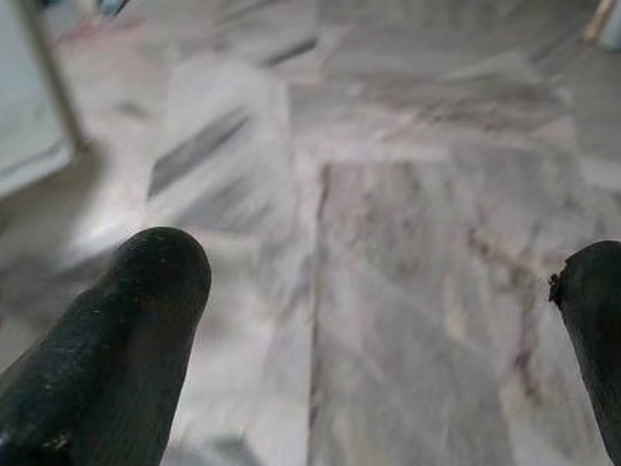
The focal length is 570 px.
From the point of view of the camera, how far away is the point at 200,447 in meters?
0.85

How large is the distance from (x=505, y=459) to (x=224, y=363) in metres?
0.47

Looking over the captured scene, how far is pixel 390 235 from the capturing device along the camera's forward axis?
1132 mm

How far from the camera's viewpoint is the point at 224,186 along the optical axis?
4.029ft

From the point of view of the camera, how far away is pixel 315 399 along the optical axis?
35.32 inches

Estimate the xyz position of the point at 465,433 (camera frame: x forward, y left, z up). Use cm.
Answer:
(86.1, -23.9, -30.9)

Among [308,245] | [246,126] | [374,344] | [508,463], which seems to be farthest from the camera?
[246,126]

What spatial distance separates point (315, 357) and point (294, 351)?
3.7 centimetres

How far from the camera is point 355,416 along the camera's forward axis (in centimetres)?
87.8

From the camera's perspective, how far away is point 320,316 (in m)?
1.00

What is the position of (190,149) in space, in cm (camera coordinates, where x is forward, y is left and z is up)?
(131.1, 27.0, 19.0)

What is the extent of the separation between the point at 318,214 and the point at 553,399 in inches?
21.95

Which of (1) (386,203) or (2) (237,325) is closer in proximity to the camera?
(2) (237,325)

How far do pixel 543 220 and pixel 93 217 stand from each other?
36.39 inches

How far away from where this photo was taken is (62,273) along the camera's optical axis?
1067 mm

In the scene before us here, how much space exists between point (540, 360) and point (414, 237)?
333 millimetres

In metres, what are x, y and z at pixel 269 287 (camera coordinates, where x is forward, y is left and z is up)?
(1.044, 0.074, -0.100)

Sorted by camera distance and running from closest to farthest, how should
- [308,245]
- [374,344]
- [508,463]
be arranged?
[508,463], [374,344], [308,245]

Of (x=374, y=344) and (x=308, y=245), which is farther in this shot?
(x=308, y=245)

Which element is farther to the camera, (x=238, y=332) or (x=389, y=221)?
(x=389, y=221)

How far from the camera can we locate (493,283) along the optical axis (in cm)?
105.3

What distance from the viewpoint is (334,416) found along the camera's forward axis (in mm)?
878

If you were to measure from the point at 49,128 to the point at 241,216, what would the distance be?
418 millimetres
